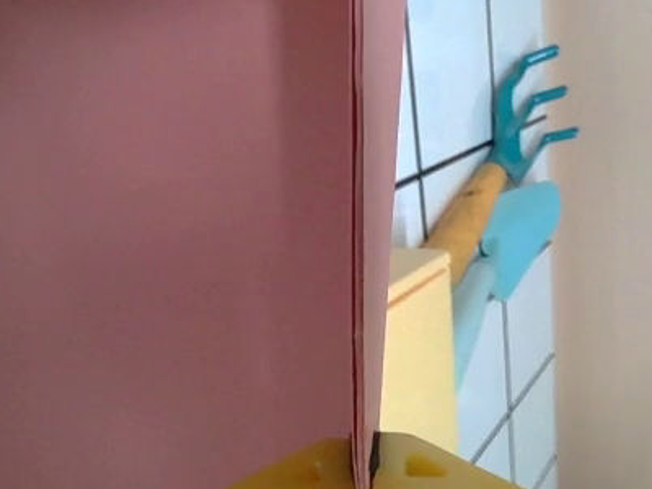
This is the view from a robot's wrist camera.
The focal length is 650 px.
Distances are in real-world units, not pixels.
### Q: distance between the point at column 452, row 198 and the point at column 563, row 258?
22.0 centimeters.

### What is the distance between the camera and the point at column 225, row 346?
13.4 centimeters.

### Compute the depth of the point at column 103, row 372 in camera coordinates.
14.5 centimeters.

